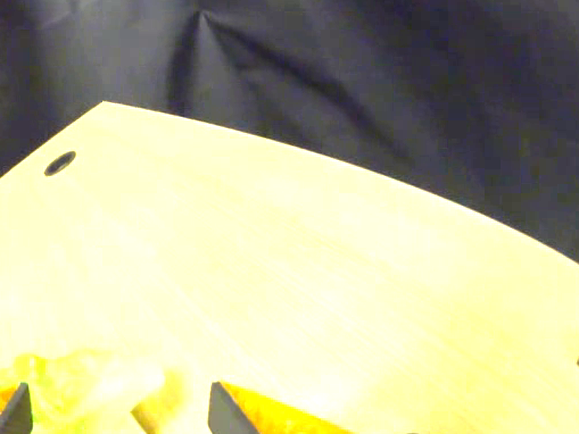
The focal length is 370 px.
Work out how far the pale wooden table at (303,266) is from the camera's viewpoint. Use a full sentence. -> In camera coordinates, the pale wooden table at (303,266) has a depth of 205mm.
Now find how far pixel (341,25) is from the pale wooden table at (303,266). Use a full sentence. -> A straight line from the pale wooden table at (303,266) to pixel (341,25) would be 559mm long.
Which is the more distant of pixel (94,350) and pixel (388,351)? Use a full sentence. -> In this photo, of pixel (94,350) and pixel (388,351), the more distant one is pixel (94,350).
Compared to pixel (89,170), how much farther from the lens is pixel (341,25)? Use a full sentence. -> The difference in camera distance, pixel (341,25) minus pixel (89,170), is 182mm.
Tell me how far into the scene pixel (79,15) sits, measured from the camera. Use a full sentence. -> Relative to the camera, pixel (79,15) sits at a depth of 580mm.
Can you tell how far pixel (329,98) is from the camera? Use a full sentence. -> As far as I can tell, pixel (329,98) is 732mm from the camera.
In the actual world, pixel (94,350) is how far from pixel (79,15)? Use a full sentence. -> Taking depth into account, pixel (94,350) and pixel (79,15) are 780mm apart.
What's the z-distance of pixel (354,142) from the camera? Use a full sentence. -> Relative to the camera, pixel (354,142) sits at a depth of 785mm.
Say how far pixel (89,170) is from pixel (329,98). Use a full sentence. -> The distance of pixel (89,170) from pixel (329,98) is about 526mm.
